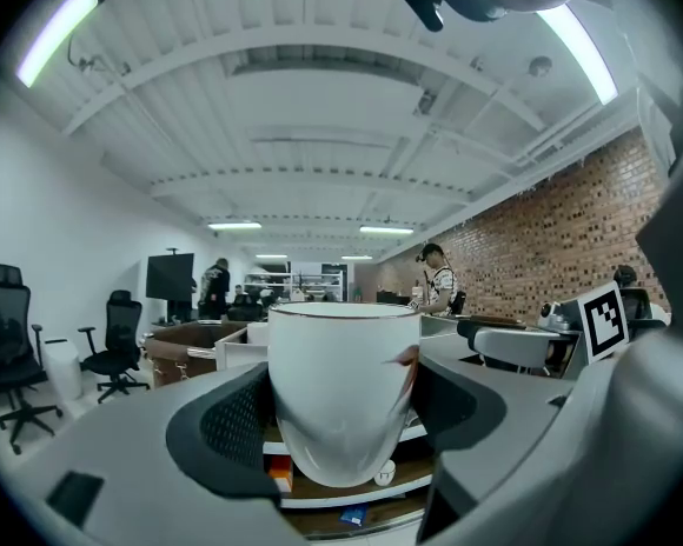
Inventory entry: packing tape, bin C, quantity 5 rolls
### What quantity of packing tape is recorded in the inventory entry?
The recorded quantity of packing tape is 5 rolls.

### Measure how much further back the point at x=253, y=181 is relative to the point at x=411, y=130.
about 1.06 metres

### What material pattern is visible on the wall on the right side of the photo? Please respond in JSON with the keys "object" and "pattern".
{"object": "wall", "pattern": "brick"}

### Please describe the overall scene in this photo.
A wide-angle view shows a workspace with a white ceiling, bright light fixtures and black office chairs along the left side. A white cup is held between the gripper's dark fingers in the foreground. People are standing in the background, among furniture and equipment.

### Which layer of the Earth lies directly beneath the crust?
The mantle lies directly beneath the Earth's crust.

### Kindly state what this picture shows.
The picture shows a gripper holding a white cup in a large indoor workspace with people in the background.

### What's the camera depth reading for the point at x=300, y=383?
about 0.06 metres

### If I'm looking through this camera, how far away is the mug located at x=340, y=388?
about 0.05 metres

